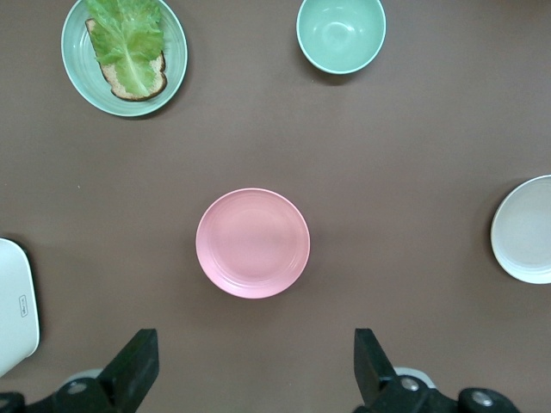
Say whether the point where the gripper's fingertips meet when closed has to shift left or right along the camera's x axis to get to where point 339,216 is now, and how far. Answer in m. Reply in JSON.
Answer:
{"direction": "right", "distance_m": 0.120}

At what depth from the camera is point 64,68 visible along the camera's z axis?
0.557m

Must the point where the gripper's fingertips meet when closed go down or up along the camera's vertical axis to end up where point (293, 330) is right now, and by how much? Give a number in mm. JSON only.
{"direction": "down", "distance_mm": 167}

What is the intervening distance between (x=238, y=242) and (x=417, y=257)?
1.076ft

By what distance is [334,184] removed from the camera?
0.588 m

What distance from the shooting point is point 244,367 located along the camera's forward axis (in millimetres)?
647

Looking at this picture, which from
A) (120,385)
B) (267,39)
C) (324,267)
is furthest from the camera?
(324,267)

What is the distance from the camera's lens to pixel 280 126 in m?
0.571

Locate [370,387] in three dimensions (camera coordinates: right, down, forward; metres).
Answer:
(0.034, 0.065, 0.121)

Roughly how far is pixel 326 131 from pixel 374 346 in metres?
0.483

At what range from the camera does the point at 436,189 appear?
588mm

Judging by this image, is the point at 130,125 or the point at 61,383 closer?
the point at 130,125

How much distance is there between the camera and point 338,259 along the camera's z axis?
0.610m

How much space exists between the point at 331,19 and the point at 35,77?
1.642 feet

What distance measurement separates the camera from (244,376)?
650mm

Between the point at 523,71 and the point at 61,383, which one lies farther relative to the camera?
the point at 61,383

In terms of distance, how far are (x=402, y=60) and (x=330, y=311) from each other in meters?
0.460

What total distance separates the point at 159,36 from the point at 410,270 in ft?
1.929

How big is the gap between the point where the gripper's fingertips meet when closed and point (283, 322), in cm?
49.1

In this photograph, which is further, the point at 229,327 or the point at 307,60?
the point at 229,327

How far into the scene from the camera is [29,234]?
604 mm

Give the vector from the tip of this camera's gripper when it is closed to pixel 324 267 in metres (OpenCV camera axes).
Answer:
(0.095, 0.042, 0.448)

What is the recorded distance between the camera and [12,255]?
57.8 cm

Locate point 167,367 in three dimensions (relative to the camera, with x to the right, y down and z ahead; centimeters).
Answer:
(-21.6, 30.8, 64.7)

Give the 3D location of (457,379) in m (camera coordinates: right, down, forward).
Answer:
(0.352, 0.331, 0.648)

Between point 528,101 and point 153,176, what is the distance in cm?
65.7

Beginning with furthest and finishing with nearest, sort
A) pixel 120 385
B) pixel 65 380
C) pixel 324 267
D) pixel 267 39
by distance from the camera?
pixel 65 380 → pixel 324 267 → pixel 267 39 → pixel 120 385
